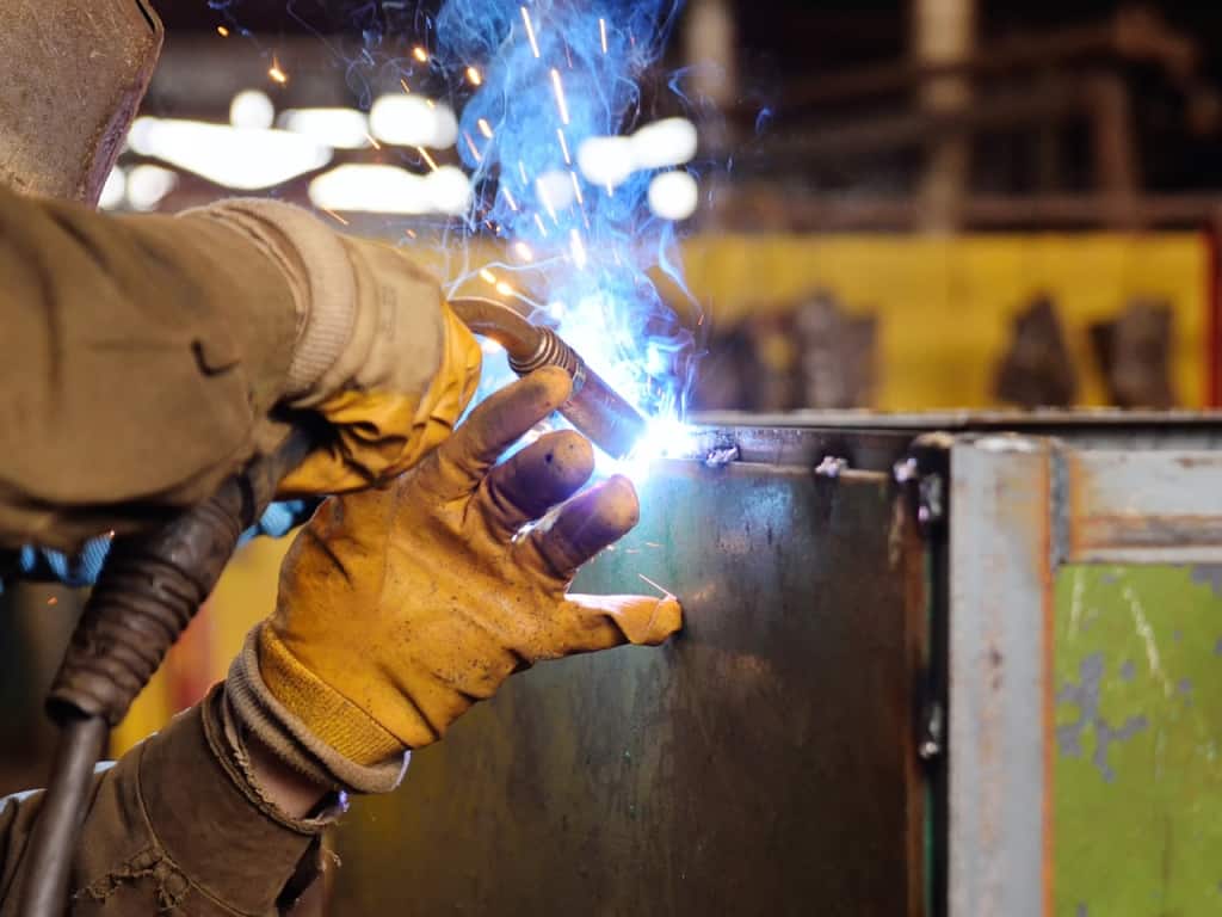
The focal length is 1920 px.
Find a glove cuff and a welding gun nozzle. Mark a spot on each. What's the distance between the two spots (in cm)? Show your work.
Glove cuff: at (321, 706), depth ≈ 94.2 cm
Welding gun nozzle: at (555, 351), depth ≈ 96.2 cm
Difference across the image ≈ 20.8 cm
Depth difference = 96.2 − 94.2 = 2.0 cm
Total distance = √(difference across the image² + depth difference²) = √(20.8² + 2.0²) = 20.9 cm
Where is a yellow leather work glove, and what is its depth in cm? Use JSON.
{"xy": [451, 580], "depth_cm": 95.2}
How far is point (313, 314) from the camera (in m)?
0.818
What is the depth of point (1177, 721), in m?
0.830
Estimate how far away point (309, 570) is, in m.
0.954
